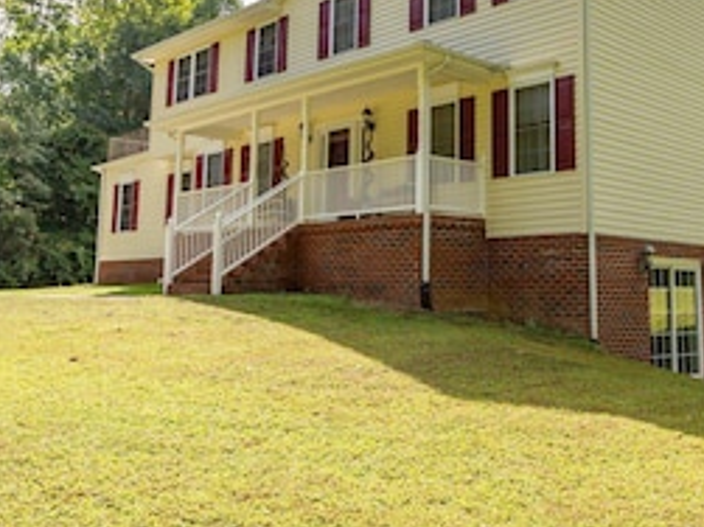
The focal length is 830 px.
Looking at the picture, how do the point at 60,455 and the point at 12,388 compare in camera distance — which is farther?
the point at 12,388

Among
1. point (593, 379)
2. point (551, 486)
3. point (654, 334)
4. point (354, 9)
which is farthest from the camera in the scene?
point (354, 9)

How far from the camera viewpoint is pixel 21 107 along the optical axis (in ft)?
109

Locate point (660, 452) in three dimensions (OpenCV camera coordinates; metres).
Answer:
(2.23, 1.33, 6.02)

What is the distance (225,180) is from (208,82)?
288cm

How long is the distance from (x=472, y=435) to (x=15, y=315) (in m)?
6.75

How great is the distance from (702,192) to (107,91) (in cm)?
2856

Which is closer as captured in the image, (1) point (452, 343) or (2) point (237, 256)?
(1) point (452, 343)

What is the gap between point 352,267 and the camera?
513 inches

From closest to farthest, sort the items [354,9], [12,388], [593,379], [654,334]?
[12,388], [593,379], [654,334], [354,9]

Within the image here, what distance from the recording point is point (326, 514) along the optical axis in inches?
183

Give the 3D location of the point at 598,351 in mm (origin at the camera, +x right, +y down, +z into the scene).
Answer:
(3437, 1176, 11454)

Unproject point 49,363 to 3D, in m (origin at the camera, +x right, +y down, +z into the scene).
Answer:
(-2.62, 0.82, 7.70)

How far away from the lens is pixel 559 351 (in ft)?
34.2

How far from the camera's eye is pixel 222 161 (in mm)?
19732

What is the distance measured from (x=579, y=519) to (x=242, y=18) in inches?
642

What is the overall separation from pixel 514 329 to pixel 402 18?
256 inches

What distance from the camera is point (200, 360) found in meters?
8.02

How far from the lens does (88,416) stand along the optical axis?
240 inches

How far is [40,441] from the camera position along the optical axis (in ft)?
18.1

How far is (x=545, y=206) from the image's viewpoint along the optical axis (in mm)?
12333

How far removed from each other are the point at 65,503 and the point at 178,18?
36.5 meters

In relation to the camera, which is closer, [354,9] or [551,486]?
[551,486]
